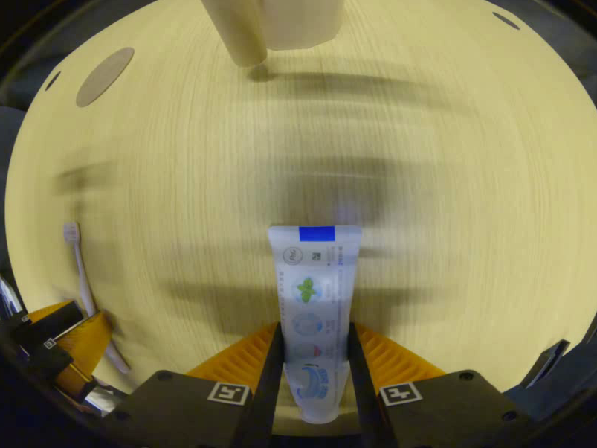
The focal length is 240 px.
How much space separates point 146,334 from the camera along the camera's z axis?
0.471 ft

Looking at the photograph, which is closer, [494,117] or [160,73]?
[494,117]

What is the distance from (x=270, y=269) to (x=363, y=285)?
5.5cm

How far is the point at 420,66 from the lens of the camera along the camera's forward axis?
0.128 meters

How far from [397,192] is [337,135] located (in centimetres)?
5.2

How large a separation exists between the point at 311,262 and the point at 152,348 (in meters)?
0.159

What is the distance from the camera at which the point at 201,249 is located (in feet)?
0.455

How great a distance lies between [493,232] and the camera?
124mm

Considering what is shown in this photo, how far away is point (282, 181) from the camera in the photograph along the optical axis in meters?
0.135

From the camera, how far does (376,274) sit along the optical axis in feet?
0.431

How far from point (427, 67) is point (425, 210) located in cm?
13.1

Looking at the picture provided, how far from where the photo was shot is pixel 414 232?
12.9 cm

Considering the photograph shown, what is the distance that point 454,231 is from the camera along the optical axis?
127 millimetres

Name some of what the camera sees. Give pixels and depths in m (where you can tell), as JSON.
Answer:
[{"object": "beige cup", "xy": [299, 2]}, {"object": "toothbrush", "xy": [82, 277]}, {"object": "white toothpaste tube", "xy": [314, 285], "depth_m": 0.118}, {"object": "coaster", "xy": [104, 75]}]

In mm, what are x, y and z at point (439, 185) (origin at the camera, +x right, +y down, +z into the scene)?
(86, -27, 128)

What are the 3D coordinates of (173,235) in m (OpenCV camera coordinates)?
(-0.080, 0.008, 0.140)
